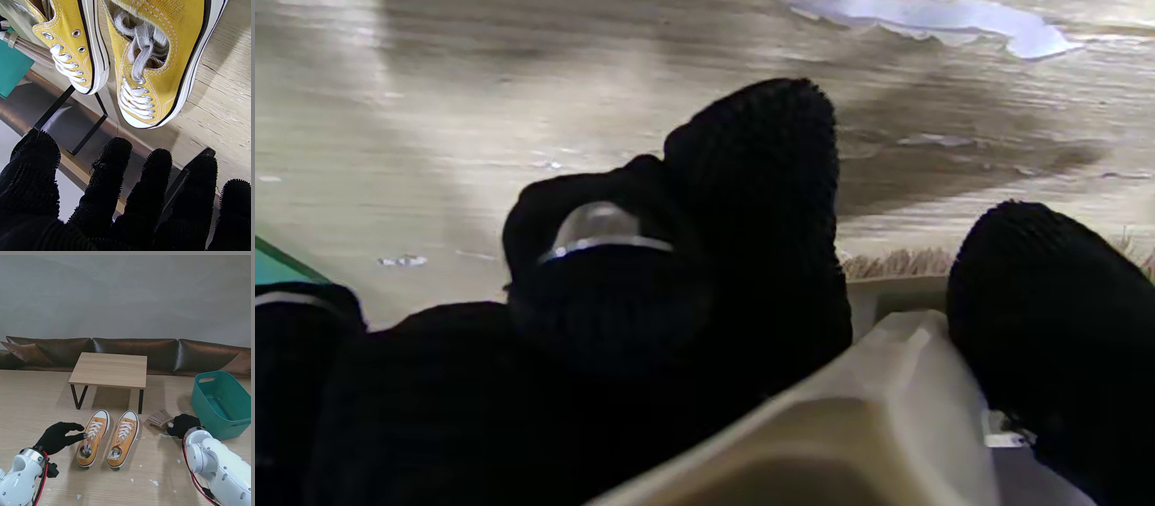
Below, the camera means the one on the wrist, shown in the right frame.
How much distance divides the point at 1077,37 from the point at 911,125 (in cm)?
3.3

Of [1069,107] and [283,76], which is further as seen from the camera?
[1069,107]

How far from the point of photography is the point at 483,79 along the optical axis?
11.7 centimetres

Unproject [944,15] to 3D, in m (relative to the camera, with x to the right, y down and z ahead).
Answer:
(0.038, -0.038, 0.119)

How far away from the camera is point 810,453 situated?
5.7 centimetres

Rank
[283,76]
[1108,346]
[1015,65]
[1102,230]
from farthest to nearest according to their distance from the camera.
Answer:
[1102,230], [1015,65], [283,76], [1108,346]

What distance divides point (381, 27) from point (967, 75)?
10.3cm

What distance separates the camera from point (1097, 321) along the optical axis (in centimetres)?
7.7

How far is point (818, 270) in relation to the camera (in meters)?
0.080

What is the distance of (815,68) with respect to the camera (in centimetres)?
12.8

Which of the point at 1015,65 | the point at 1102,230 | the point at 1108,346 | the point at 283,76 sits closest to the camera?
the point at 1108,346

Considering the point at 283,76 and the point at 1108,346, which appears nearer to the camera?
the point at 1108,346

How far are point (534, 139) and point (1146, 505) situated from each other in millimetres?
109

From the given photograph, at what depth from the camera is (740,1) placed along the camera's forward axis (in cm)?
10.8

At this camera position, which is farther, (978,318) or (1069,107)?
(1069,107)

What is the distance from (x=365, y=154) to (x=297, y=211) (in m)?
0.037

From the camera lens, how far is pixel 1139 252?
10.03 inches

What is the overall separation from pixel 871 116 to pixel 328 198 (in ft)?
0.394

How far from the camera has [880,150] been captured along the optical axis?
0.538ft

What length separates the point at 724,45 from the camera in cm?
11.8

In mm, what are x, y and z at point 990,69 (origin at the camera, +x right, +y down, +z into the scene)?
(50, -34, 136)

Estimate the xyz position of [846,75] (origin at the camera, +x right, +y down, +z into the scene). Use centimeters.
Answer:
(2.5, -3.2, 13.2)

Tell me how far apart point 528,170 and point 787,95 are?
0.090m
